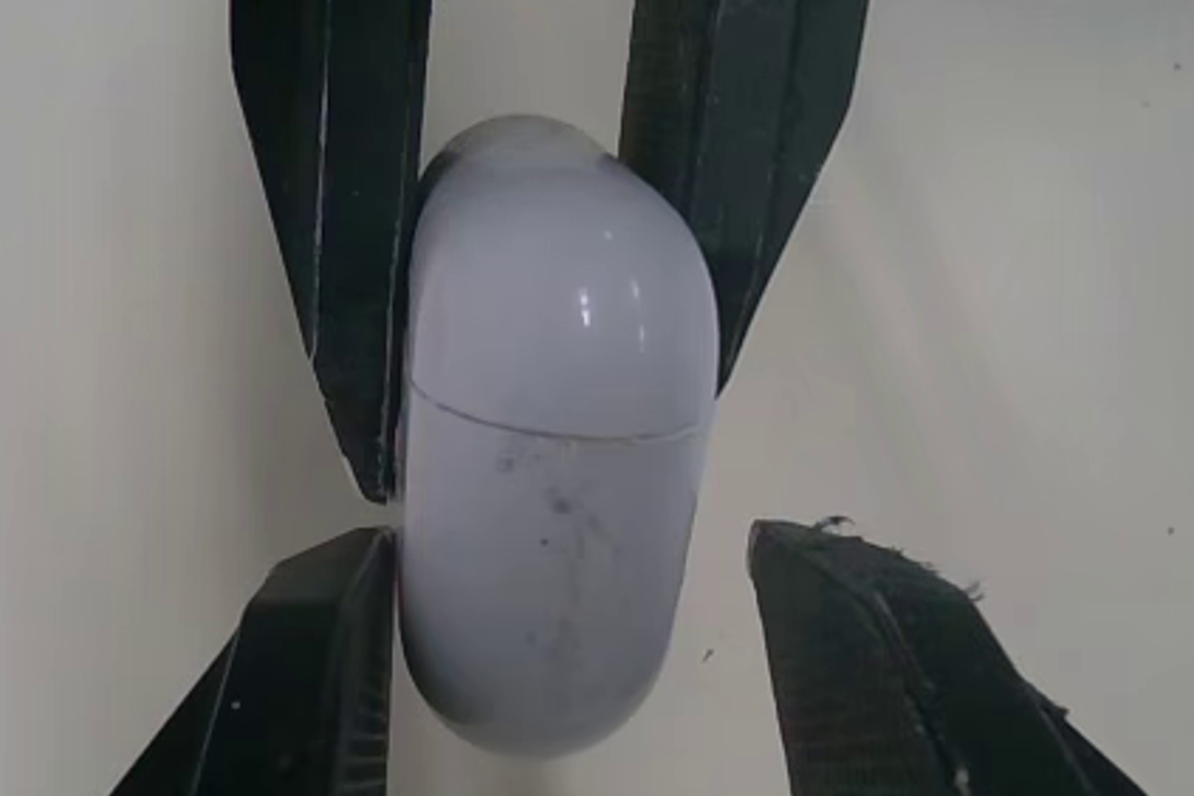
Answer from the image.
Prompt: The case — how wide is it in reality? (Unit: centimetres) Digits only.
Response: 2.2

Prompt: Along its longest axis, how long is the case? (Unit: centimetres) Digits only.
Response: 4.9

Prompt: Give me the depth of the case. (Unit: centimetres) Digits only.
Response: 7.5

